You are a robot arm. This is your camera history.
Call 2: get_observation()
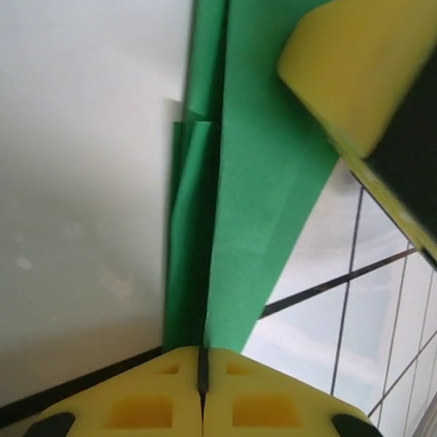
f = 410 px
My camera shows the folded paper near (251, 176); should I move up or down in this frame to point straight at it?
up
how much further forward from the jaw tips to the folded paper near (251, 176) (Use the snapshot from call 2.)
roughly 26mm
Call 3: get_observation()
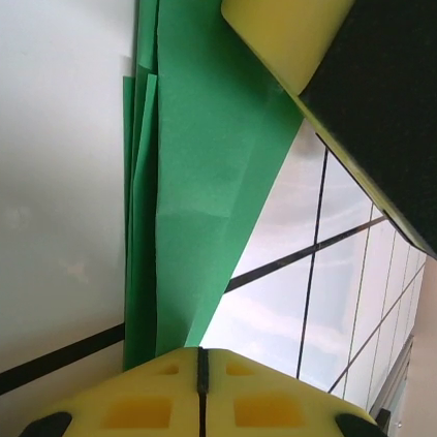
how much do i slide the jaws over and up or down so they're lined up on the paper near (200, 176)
left 1mm, up 39mm
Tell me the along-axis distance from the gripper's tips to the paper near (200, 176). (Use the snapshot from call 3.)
roughly 20mm
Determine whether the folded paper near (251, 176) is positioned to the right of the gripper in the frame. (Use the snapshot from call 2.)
yep
